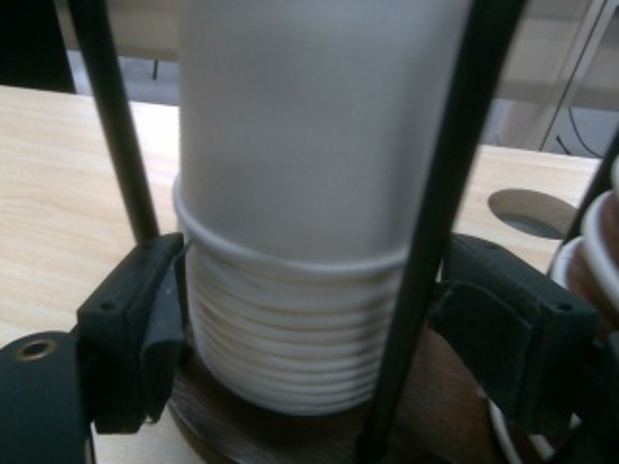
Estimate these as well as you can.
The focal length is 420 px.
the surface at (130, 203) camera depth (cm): 8.2
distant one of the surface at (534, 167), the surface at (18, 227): surface at (534, 167)
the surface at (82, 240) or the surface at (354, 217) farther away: surface at (82, 240)
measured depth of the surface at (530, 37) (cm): 123.4
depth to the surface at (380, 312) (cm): 9.0
